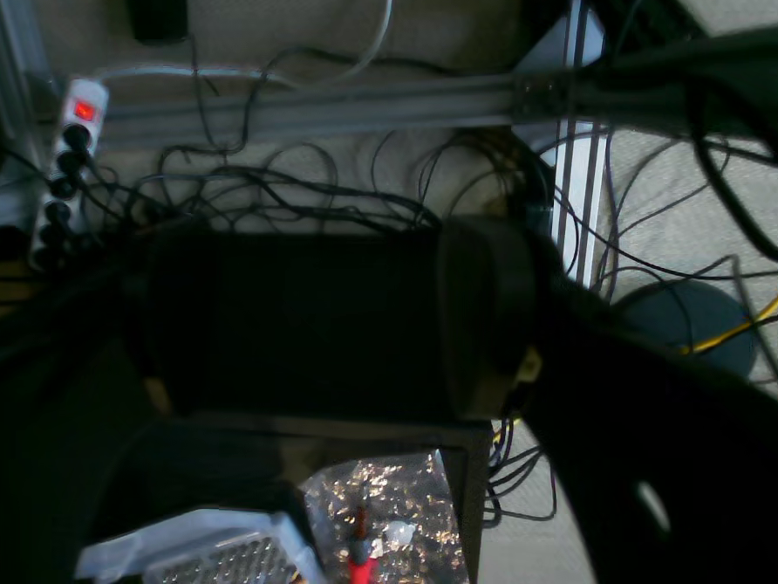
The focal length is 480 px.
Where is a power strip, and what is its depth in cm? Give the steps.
Location: (61, 231)
Edges: (55, 271), (89, 80)
Apparent size = sqrt((89 - 55)^2 + (271 - 80)^2) = 194 px
Actual size ≈ 28.9 cm
Depth = focal length * actual size / apparent size = 480 * 28.9 / 194 = 71.5 cm
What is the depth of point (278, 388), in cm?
33.1
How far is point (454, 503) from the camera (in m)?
0.304
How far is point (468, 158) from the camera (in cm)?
70.3
